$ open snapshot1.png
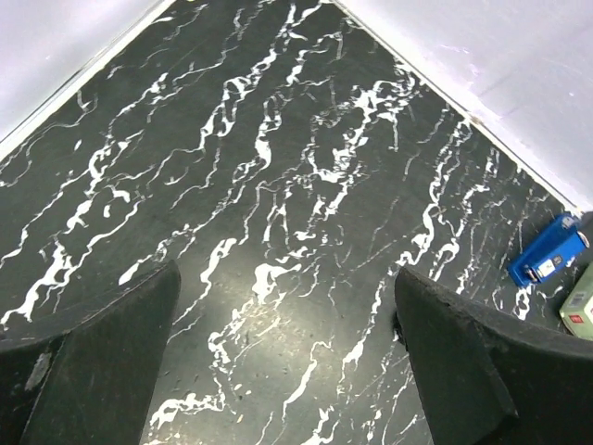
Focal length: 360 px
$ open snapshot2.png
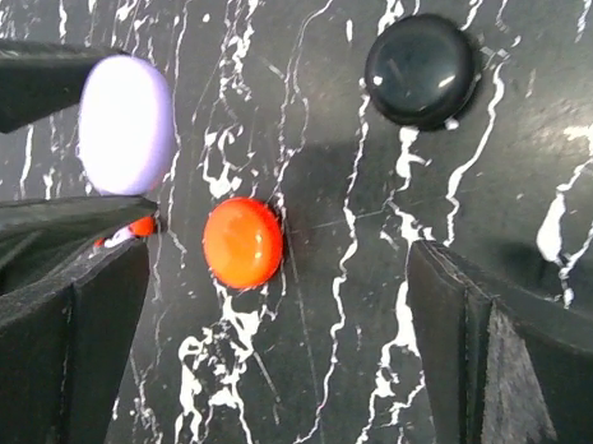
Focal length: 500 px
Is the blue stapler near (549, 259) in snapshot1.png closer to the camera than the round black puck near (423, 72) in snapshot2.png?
no

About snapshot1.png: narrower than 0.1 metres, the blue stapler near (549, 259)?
yes

